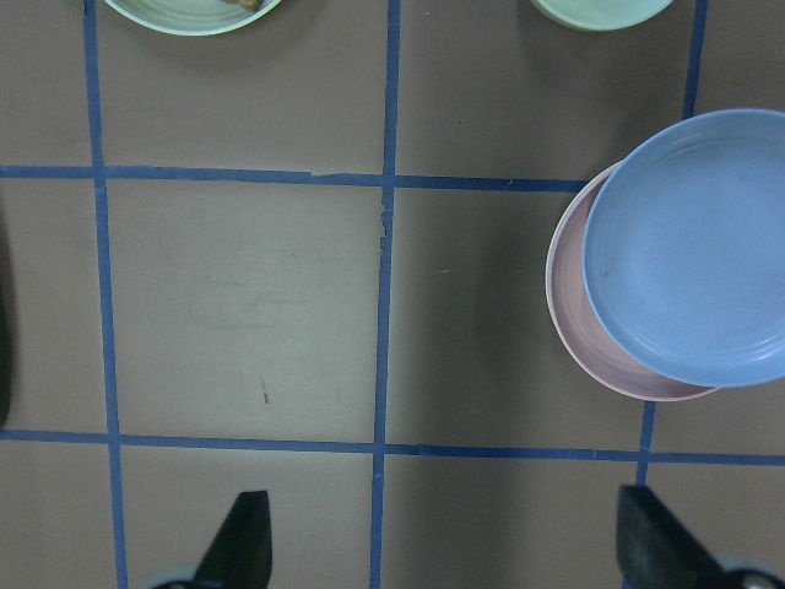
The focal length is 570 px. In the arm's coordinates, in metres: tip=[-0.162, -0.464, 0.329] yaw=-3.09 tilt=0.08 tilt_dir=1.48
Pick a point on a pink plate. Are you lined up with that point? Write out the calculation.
Pink plate: at (586, 342)
Where the gripper would land: (414, 292)
Offset right in the picture ≈ 0.149 m
Offset up in the picture ≈ -0.044 m
Picture right, in the arm's axes = (cos(yaw), sin(yaw)) = (cos(-3.09), sin(-3.09)) = (-0.999, -0.052)
Picture up, in the arm's axes = (-sin(yaw), cos(yaw)) = (0.052, -0.999)
Move = offset right × picture right + offset up × picture up = 0.149 × (-0.999, -0.052) + (-0.044) × (0.052, -0.999) = (-0.151, 0.036) m
Target = tip + move = (-0.162, -0.464) + (-0.151, 0.036) = (-0.313, -0.428) m
Length of the move = √((-0.151)² + 0.036²) = 0.155 m
Lined up (within 0.02 m)? 0.155 ≥ 0.02, so no
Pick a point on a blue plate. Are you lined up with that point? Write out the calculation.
Blue plate: at (685, 236)
Where the gripper would land: (414, 292)
Offset right in the picture ≈ 0.223 m
Offset up in the picture ≈ 0.048 m
Picture right, in the arm's axes = (cos(yaw), sin(yaw)) = (cos(-3.09), sin(-3.09)) = (-0.999, -0.052)
Picture up, in the arm's axes = (-sin(yaw), cos(yaw)) = (0.052, -0.999)
Move = offset right × picture right + offset up × picture up = 0.223 × (-0.999, -0.052) + 0.048 × (0.052, -0.999) = (-0.220, -0.060) m
Target = tip + move = (-0.162, -0.464) + (-0.220, -0.060) = (-0.382, -0.524) m
Length of the move = √((-0.220)² + (-0.060)²) = 0.228 m
Lined up (within 0.02 m)? 0.228 ≥ 0.02, so no
